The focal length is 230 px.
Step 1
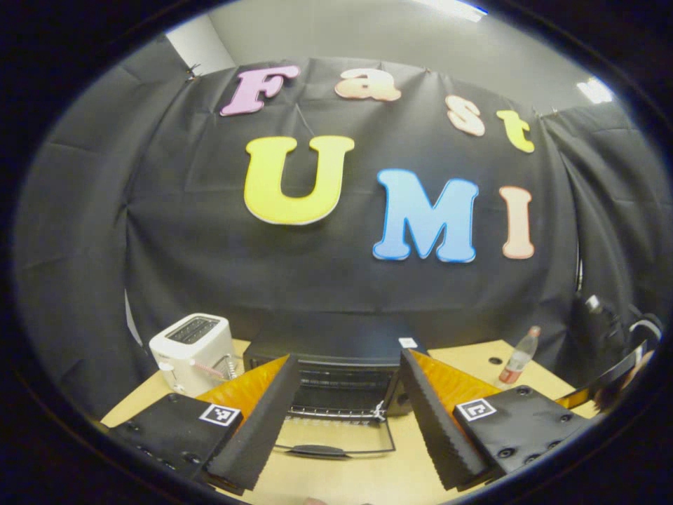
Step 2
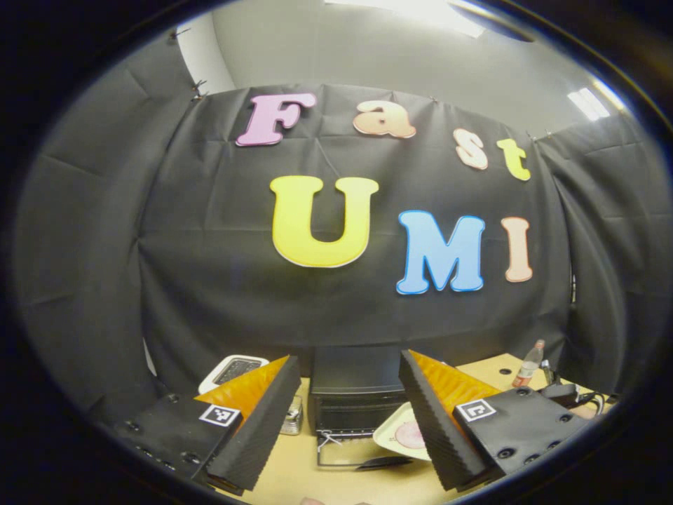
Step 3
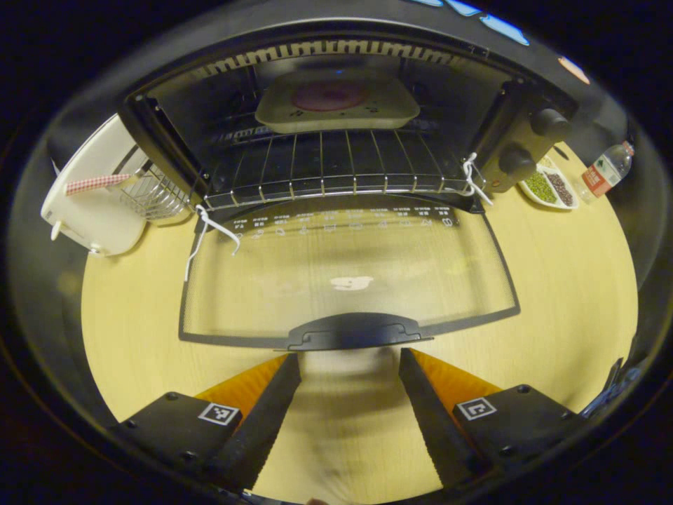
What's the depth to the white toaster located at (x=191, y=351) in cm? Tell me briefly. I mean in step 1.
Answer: Looks like 34.4cm.
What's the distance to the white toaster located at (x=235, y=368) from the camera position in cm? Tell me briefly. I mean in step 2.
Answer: Roughly 44.6cm from the viewpoint.
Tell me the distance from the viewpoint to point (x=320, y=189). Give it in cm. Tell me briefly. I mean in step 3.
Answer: Roughly 16.4cm from the viewpoint.
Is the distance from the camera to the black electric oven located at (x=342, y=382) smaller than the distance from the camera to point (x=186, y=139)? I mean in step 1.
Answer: yes
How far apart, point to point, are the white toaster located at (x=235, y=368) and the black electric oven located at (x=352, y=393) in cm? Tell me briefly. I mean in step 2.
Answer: The distance is about 30.1cm.
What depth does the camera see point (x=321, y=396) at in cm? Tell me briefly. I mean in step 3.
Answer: 14.6cm.
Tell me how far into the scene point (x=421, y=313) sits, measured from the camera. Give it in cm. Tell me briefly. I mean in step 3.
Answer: About 17.0cm from the camera.
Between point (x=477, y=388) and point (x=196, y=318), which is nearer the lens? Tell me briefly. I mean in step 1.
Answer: Closer: point (x=477, y=388)
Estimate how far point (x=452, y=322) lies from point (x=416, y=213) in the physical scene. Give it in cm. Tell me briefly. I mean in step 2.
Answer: My estimate is 46.3cm.
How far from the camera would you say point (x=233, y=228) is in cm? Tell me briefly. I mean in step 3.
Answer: Looks like 21.4cm.
